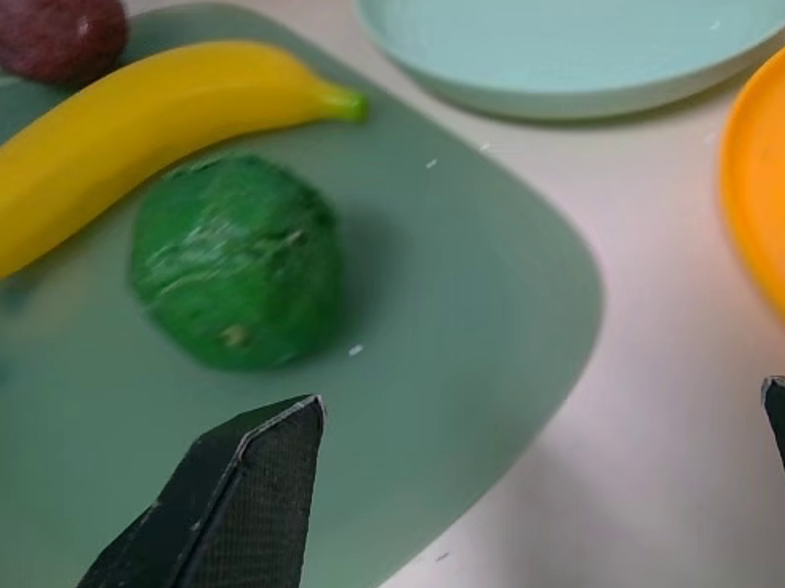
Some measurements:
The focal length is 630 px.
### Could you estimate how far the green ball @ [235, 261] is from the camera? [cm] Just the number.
15.7

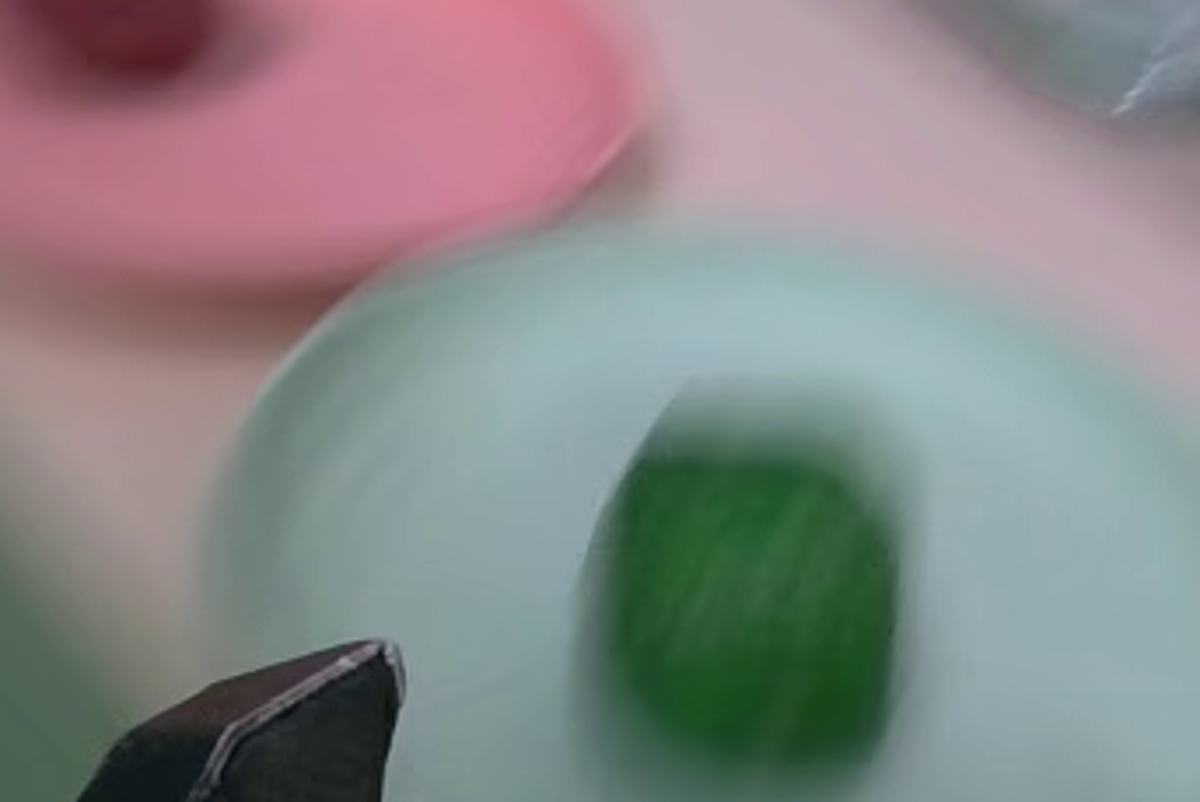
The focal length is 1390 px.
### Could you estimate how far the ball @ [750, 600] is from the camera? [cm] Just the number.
20.6

